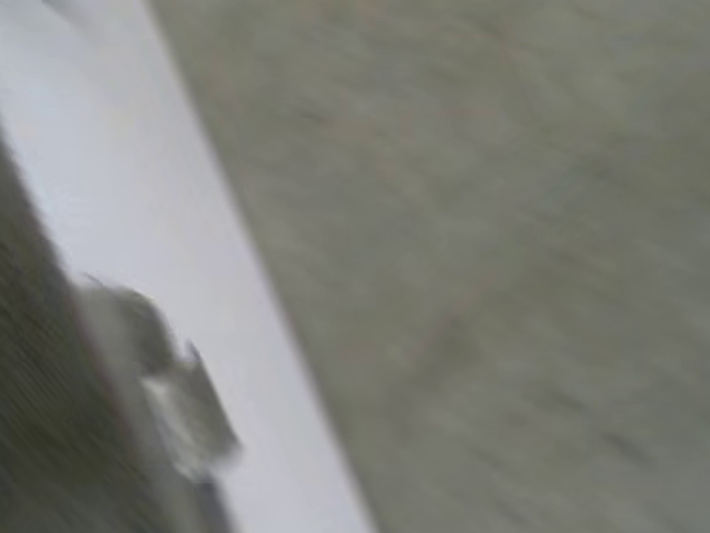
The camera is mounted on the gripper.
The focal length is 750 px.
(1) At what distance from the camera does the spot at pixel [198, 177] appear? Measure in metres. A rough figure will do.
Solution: Maybe 0.62 metres.
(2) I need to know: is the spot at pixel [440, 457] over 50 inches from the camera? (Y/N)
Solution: N.
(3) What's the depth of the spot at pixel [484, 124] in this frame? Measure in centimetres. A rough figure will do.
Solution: The depth is 59 centimetres.
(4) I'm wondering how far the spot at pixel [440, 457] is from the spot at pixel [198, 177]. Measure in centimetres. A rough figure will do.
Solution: Best guess: 29 centimetres.
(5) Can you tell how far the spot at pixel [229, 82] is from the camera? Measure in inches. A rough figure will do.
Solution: It's roughly 28 inches from the lens.
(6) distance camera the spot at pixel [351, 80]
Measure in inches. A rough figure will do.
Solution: Roughly 26 inches.
